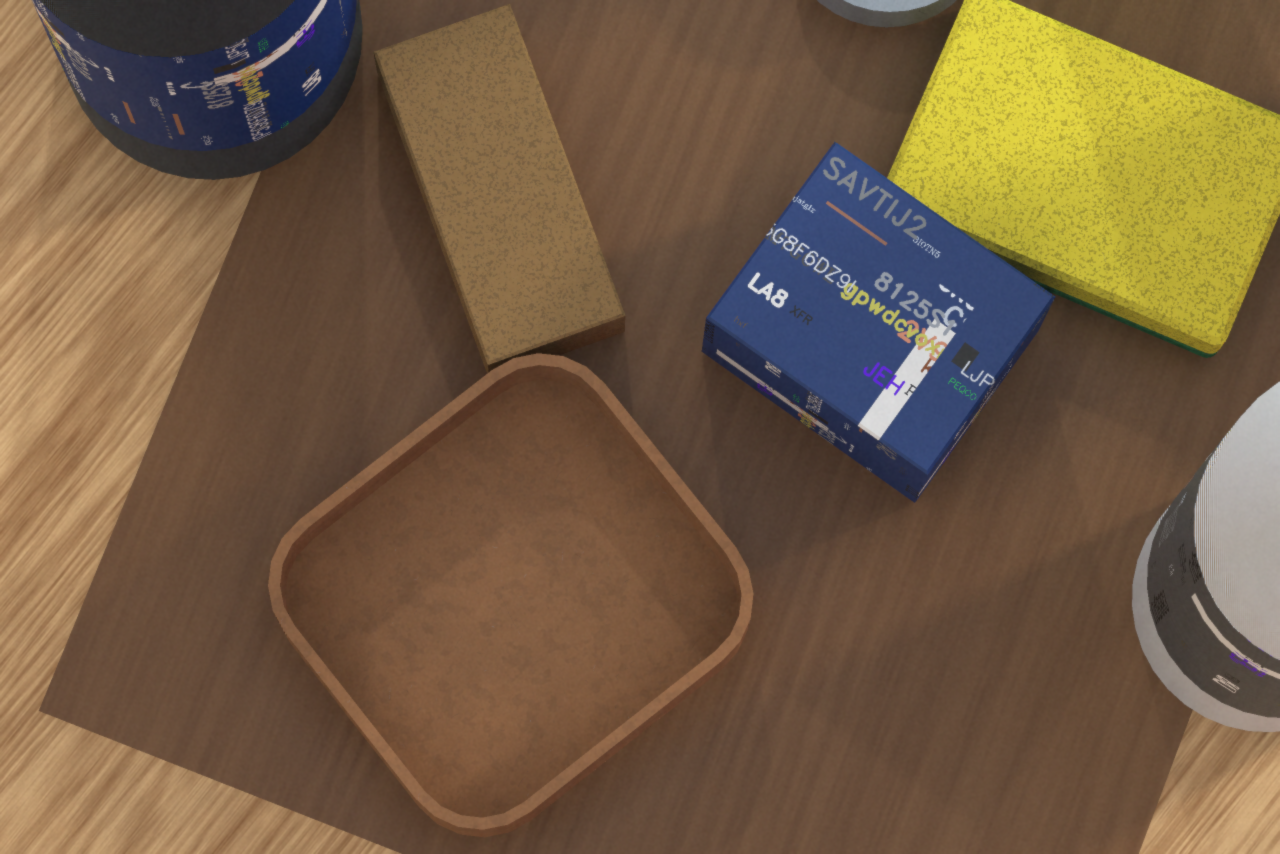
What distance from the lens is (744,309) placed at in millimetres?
1412

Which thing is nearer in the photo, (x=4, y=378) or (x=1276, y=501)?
(x=1276, y=501)

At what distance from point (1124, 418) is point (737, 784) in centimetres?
15.4

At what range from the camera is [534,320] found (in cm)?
144.0

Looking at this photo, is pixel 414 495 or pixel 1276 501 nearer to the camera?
pixel 1276 501

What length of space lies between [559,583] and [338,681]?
73 millimetres

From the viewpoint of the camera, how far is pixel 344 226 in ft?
4.828

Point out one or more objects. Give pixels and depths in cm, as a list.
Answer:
- tray (511, 594): 145.2 cm

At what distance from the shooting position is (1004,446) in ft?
4.802

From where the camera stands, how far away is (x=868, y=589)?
1.457m

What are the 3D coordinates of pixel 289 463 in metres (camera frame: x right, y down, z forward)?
(-0.101, 0.011, 1.461)

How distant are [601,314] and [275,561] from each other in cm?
11.6

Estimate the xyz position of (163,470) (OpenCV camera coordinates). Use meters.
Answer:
(-0.137, 0.013, 1.460)

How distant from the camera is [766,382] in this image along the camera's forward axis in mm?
1441

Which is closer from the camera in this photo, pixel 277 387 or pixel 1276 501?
pixel 1276 501

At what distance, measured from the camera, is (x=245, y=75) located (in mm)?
1358

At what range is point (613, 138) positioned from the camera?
58.13 inches

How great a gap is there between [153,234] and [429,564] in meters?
0.126
